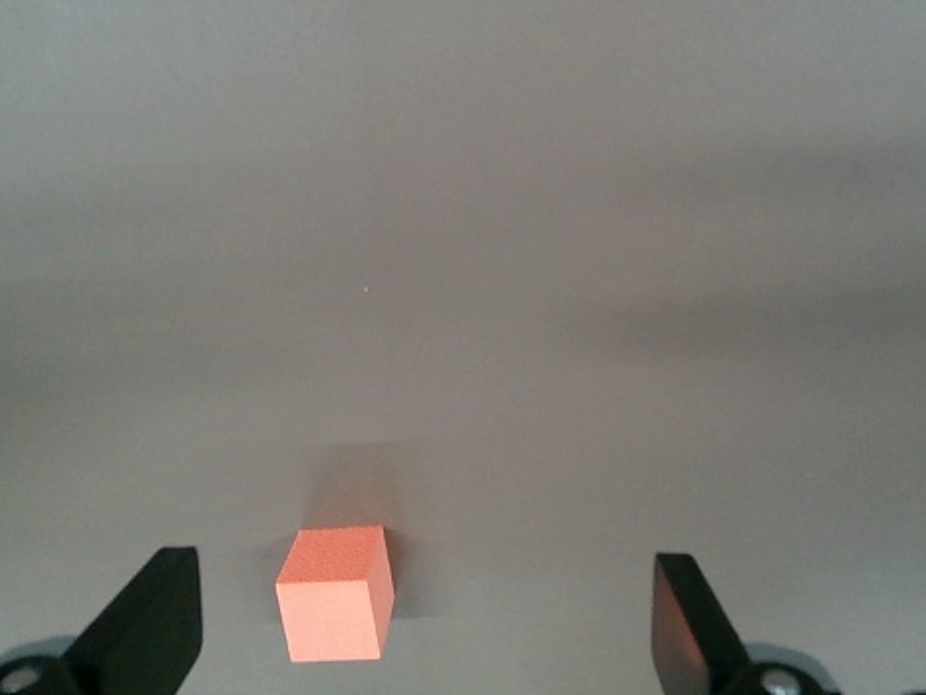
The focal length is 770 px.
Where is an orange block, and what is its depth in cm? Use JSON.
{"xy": [334, 590], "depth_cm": 48.7}
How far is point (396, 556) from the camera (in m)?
0.548
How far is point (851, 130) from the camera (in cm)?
44.4
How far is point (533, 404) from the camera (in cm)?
50.5
